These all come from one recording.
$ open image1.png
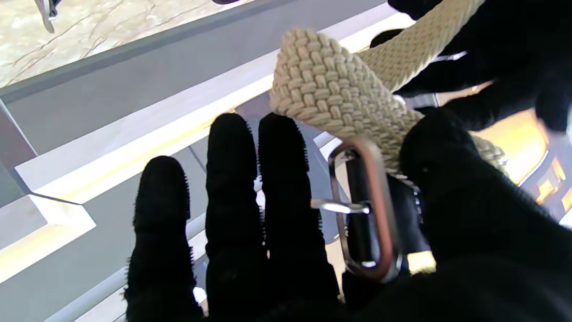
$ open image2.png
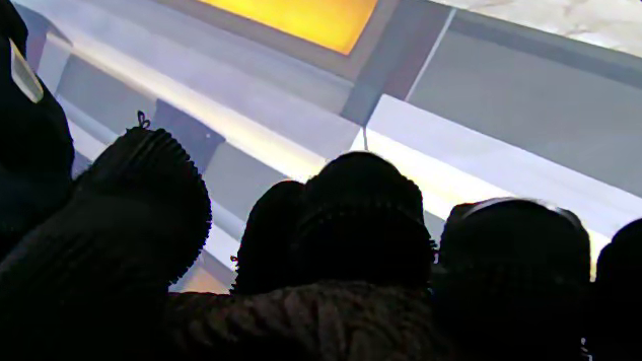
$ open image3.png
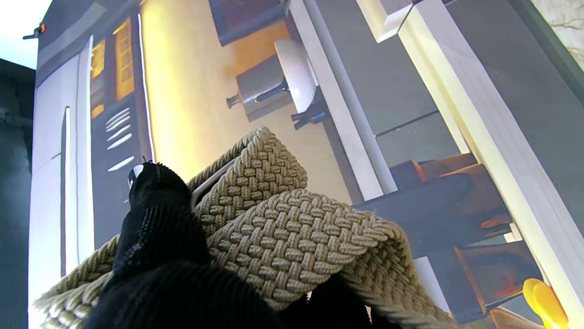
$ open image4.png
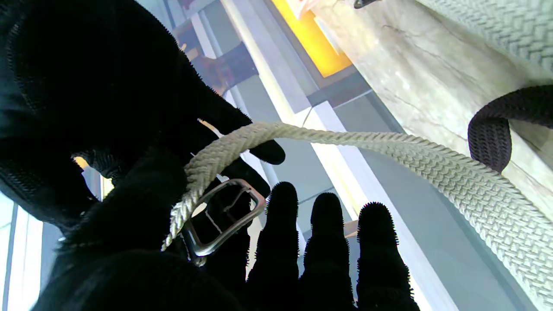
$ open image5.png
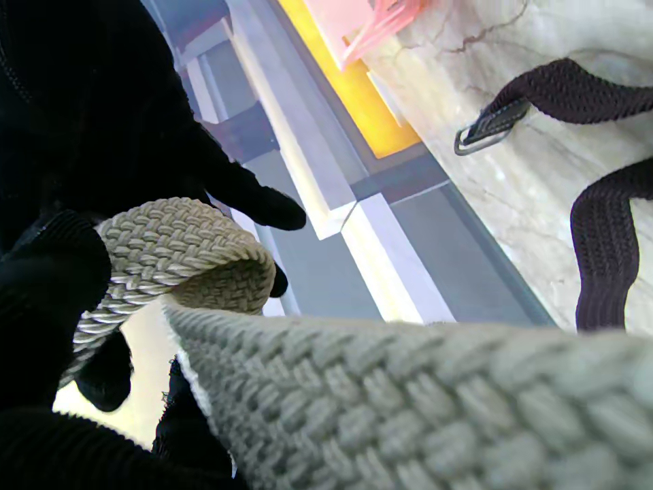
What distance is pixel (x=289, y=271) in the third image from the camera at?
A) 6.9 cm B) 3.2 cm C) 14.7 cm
A) 6.9 cm
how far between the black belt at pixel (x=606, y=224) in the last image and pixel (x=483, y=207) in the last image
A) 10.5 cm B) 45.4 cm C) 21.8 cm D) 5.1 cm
C) 21.8 cm
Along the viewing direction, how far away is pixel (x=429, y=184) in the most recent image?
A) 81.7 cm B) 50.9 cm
B) 50.9 cm
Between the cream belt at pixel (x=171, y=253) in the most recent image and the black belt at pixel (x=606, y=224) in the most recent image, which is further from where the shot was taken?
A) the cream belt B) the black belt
B) the black belt
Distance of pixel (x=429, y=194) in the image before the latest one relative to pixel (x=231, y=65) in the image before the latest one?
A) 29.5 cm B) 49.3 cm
B) 49.3 cm
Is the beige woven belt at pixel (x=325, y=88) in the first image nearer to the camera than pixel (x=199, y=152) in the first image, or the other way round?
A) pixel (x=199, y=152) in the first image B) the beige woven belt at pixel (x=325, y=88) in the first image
B) the beige woven belt at pixel (x=325, y=88) in the first image
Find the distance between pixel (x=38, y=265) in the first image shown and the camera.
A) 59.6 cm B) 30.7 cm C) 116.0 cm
B) 30.7 cm
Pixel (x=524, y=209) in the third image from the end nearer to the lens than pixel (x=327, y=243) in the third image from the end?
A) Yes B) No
B) No
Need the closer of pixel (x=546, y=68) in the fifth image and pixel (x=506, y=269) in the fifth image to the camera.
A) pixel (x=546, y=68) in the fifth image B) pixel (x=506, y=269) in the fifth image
A) pixel (x=546, y=68) in the fifth image
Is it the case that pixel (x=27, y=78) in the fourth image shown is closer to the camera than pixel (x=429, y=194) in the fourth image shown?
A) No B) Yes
B) Yes
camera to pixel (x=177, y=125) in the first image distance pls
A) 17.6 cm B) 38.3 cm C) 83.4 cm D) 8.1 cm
B) 38.3 cm
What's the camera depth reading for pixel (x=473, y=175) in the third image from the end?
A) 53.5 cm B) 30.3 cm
B) 30.3 cm
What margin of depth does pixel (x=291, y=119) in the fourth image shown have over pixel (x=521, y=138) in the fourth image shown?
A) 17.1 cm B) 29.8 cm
B) 29.8 cm
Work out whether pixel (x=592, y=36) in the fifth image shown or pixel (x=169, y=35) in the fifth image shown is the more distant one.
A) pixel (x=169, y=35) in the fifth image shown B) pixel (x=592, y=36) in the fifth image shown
A) pixel (x=169, y=35) in the fifth image shown
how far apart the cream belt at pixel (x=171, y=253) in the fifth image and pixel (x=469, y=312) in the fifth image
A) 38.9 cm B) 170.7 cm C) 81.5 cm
A) 38.9 cm
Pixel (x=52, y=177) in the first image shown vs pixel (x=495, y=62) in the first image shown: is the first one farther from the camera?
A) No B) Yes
B) Yes
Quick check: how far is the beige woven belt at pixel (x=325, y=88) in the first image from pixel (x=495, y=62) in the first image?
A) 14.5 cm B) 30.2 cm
A) 14.5 cm
